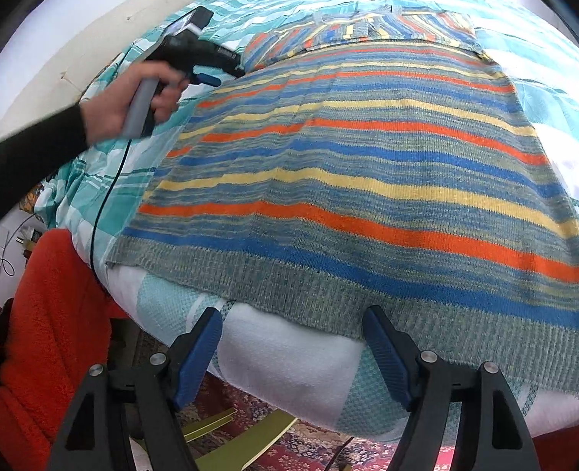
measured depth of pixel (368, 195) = 119 millimetres
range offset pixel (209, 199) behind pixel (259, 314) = 56 millimetres
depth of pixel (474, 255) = 84 millimetres
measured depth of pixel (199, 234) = 155 millimetres
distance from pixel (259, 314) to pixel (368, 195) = 84 millimetres
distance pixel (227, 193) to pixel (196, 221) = 31 millimetres
